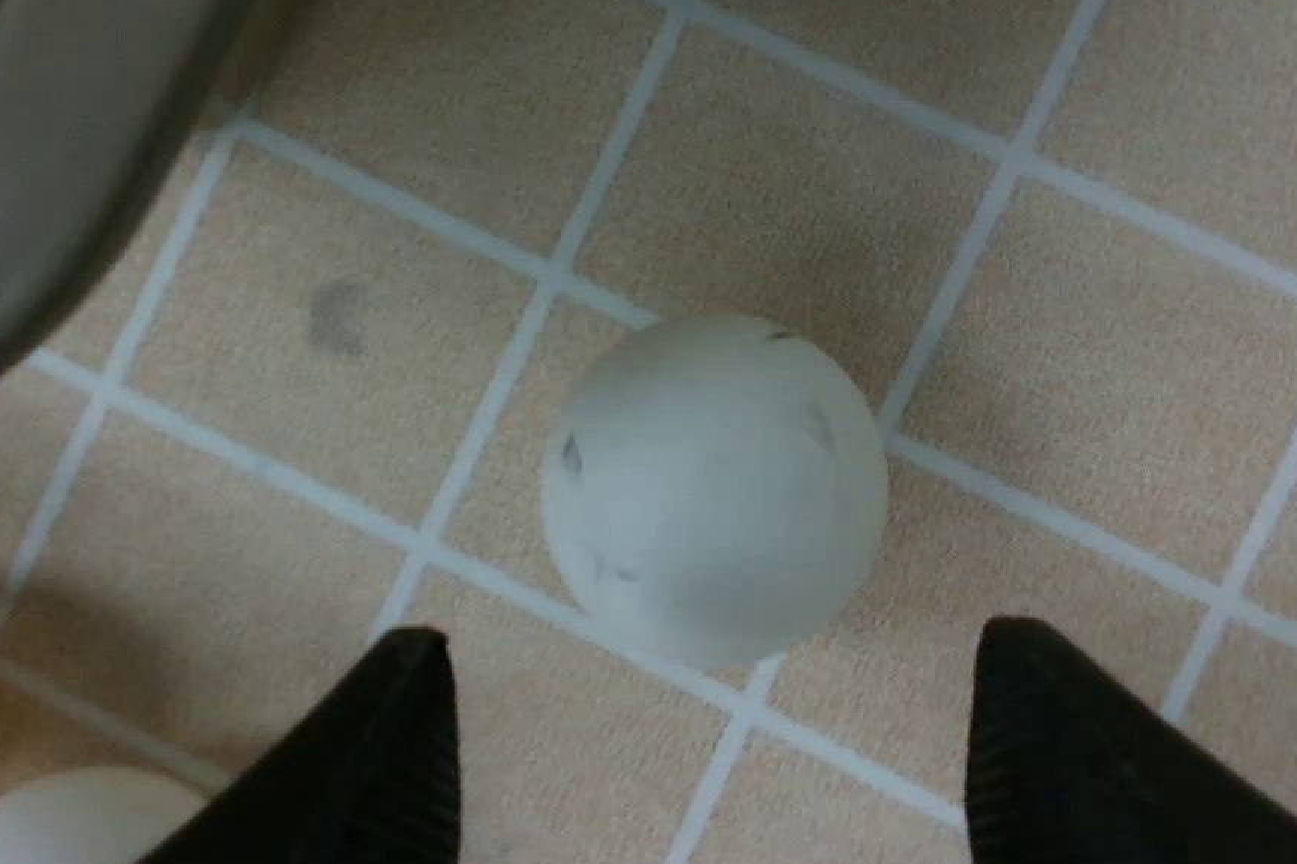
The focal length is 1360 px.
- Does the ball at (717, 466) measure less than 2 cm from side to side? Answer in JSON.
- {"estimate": false}
